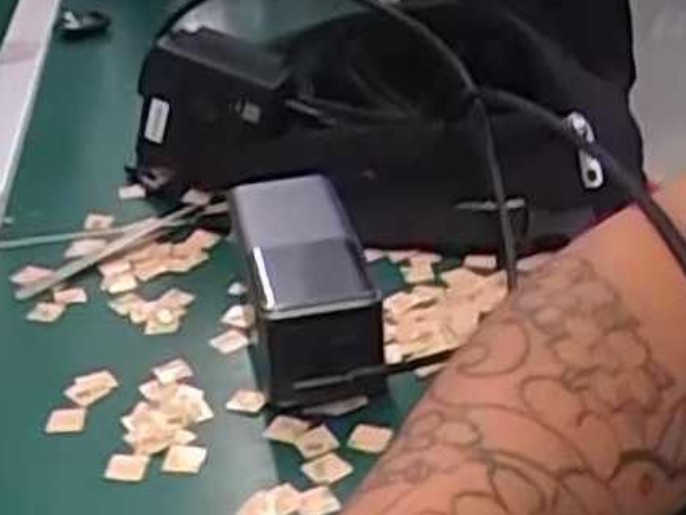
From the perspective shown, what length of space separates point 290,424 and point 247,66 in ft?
0.80

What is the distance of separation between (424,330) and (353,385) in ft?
0.21

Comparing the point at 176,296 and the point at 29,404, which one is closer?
the point at 29,404

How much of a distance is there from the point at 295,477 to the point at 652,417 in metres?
0.14

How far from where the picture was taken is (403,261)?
57.8 cm

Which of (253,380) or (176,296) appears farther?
(176,296)

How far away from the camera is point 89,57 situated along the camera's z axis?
1.04 metres

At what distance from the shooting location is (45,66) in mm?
940

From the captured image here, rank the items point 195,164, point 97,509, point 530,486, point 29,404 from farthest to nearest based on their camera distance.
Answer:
point 195,164 → point 29,404 → point 97,509 → point 530,486

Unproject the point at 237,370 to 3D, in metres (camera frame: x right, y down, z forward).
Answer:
(-0.047, 0.051, 0.496)

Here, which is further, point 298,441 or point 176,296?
point 176,296

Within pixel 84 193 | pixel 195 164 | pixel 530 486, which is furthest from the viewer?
pixel 84 193

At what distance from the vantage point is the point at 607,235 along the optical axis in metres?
0.41

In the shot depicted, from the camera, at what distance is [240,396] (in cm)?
47.9

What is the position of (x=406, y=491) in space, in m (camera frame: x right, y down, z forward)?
(0.018, 0.066, 0.312)

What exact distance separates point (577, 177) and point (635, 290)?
26.9cm

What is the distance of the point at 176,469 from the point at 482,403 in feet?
0.51

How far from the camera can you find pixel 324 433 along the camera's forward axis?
1.484ft

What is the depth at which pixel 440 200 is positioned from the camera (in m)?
0.61

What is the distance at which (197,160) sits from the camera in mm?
644

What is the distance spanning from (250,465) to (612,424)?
0.511 feet

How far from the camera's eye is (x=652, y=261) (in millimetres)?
393

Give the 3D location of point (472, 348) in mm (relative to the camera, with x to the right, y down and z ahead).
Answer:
(43, 30, 368)
